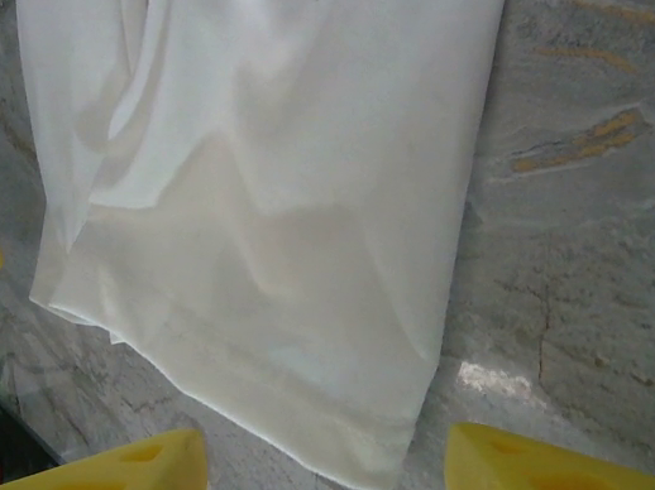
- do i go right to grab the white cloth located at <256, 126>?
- No
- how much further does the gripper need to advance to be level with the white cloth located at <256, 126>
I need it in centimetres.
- 8.2cm
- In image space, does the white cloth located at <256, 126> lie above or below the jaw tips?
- Above
